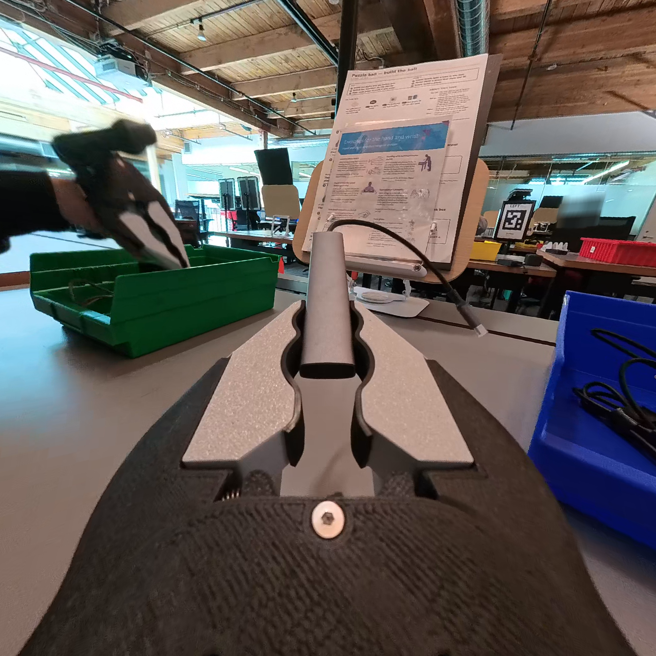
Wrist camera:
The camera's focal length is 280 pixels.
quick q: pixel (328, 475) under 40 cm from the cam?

yes

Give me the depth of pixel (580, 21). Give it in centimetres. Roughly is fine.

352 cm

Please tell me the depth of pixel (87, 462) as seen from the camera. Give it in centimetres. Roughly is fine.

20 cm

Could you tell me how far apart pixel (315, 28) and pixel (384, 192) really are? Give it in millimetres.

4537 mm

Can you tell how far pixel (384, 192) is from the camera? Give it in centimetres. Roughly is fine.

53 cm

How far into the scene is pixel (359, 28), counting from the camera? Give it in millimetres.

3696 mm

